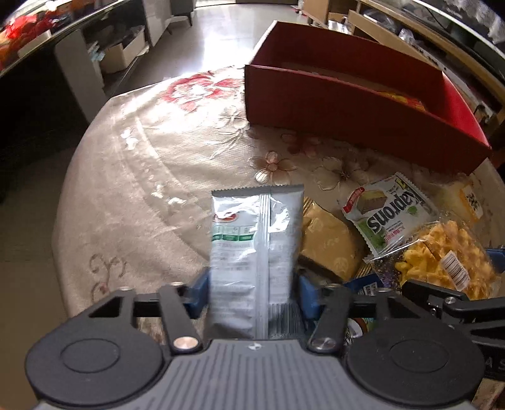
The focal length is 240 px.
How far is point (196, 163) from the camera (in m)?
0.203
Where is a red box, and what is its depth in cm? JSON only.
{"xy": [334, 101], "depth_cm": 18.0}
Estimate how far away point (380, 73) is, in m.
0.269
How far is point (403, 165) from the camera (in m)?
0.210
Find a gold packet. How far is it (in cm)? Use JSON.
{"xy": [328, 242], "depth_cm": 16.3}
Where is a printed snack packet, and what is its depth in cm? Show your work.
Position in the image: (256, 224)
Edges: (210, 260), (295, 262)
Apparent span = √((295 − 210)² + (262 − 260)²) = 85 px
True span ≈ 5.1 cm
Depth = focal length × true span ÷ apparent span = 240 × 5.1 ÷ 85 = 14.4 cm
